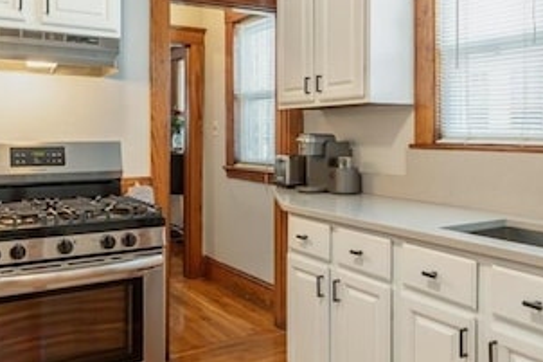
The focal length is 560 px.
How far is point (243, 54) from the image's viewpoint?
14.8ft

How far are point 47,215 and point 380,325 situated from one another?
134 cm

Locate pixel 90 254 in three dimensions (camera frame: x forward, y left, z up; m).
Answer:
(2.11, 0.68, -0.27)

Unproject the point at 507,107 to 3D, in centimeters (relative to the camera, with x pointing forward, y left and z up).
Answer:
(250, -103, 33)

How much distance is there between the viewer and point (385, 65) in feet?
8.96

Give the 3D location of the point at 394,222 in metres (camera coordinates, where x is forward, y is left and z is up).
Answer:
(2.14, -0.46, -0.15)

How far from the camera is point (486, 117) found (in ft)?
8.55

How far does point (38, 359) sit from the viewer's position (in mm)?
2067

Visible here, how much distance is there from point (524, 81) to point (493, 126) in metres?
0.24

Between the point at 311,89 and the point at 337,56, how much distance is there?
25 cm

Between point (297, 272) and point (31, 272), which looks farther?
point (297, 272)

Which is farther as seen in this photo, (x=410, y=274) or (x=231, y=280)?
(x=231, y=280)

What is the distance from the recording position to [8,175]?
2.58 m

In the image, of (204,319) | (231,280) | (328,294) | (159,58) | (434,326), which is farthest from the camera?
(231,280)

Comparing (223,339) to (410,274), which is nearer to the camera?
(410,274)

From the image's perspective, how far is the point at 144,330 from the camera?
7.40 feet

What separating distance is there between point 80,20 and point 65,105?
1.70 feet

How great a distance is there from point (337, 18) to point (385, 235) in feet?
4.04

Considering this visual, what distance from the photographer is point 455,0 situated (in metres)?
2.68

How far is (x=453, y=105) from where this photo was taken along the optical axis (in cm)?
275

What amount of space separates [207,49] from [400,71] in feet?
8.18

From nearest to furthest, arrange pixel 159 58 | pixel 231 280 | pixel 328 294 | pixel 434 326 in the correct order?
pixel 434 326 → pixel 328 294 → pixel 159 58 → pixel 231 280

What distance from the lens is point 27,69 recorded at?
105 inches
